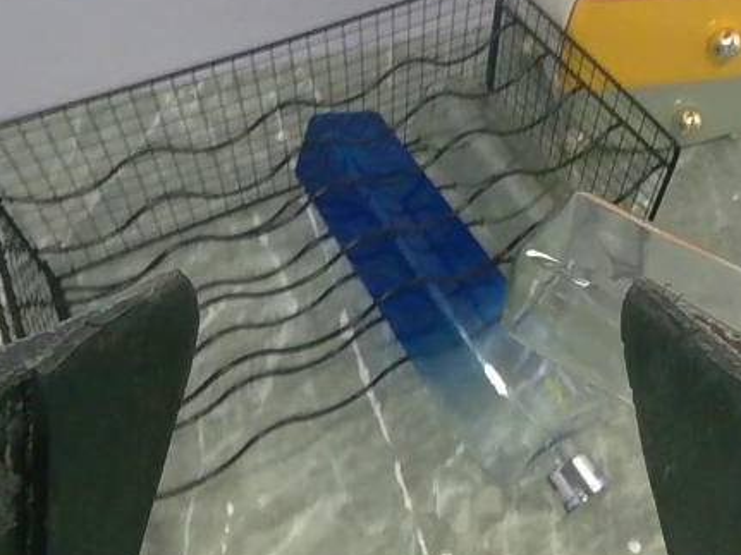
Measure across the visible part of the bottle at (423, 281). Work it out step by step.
Real size ≈ 31.1 cm
Edges: (306, 128), (589, 499)
Size in pixels = √((589 − 306)² + (499 − 128)²) = 467 px
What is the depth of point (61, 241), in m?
0.547
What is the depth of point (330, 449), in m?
0.461
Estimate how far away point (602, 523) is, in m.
0.442
